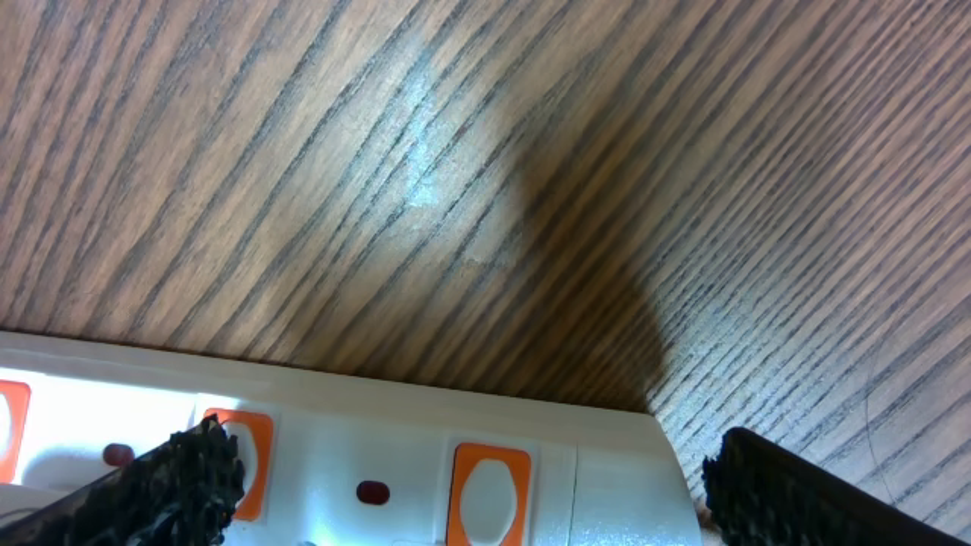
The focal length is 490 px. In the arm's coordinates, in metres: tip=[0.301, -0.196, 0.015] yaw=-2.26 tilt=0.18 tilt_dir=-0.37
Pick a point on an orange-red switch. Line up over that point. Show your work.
Orange-red switch: at (490, 489)
Where the gripper would land: (481, 437)
Gap right in the image ≈ 0.002 m
Gap up in the image ≈ -0.010 m
Image right, in the arm's axes = (cos(yaw), sin(yaw)) = (cos(-2.26), sin(-2.26)) = (-0.636, -0.772)
Image up, in the arm's axes = (-sin(yaw), cos(yaw)) = (0.772, -0.636)
Move = gap right × image right + gap up × image up = 0.002 × (-0.636, -0.772) + (-0.010) × (0.772, -0.636) = (-0.009, 0.005) m
Target = tip + move = (0.301, -0.196) + (-0.009, 0.005) = (0.292, -0.191) m
Length of the move = √((-0.009)² + 0.005²) = 0.010 m
Lined up to begin with (within 0.02 m)? 0.010 < 0.02, so yes
